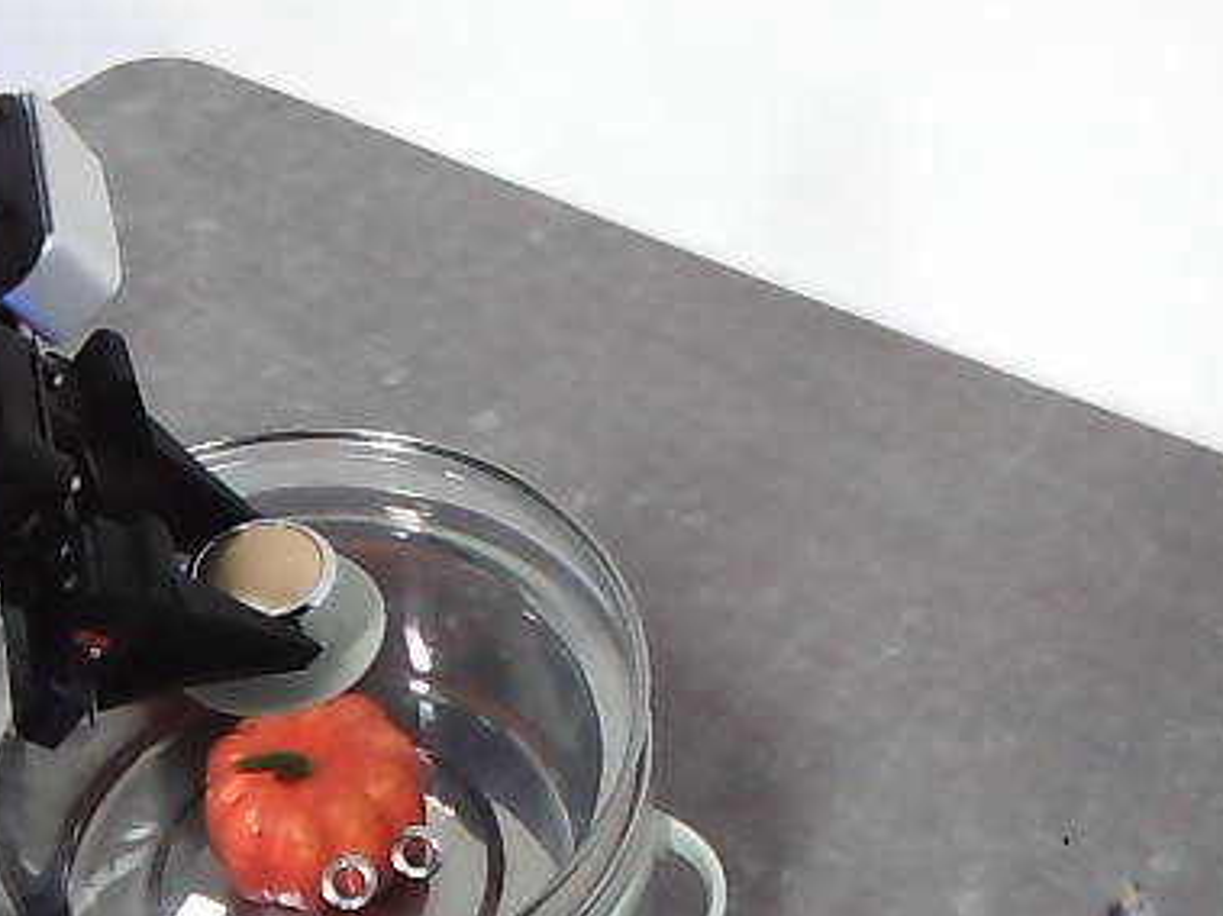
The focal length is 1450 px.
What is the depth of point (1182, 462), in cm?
79.6
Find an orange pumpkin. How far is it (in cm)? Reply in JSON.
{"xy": [308, 785], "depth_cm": 51.0}
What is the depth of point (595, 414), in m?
0.80
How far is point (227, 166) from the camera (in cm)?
94.6
